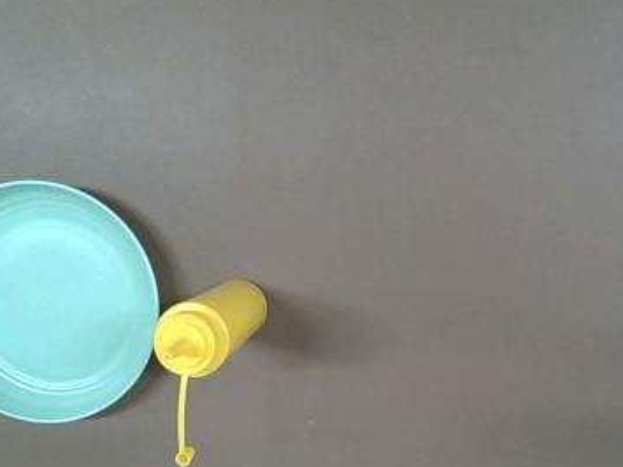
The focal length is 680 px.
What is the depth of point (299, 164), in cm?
53.7
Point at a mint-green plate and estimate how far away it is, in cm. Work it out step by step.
Position in the image: (37, 287)
Edges: (39, 181), (39, 422)
Apparent size = 422 - 181 = 241 px
Physical size ~ 19.8 cm
Depth = focal length * physical size / apparent size = 680 * 19.8 / 241 = 55.9 cm
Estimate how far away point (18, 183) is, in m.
0.528
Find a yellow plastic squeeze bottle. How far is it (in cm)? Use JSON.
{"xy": [206, 327], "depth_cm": 41.1}
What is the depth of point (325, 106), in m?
0.530
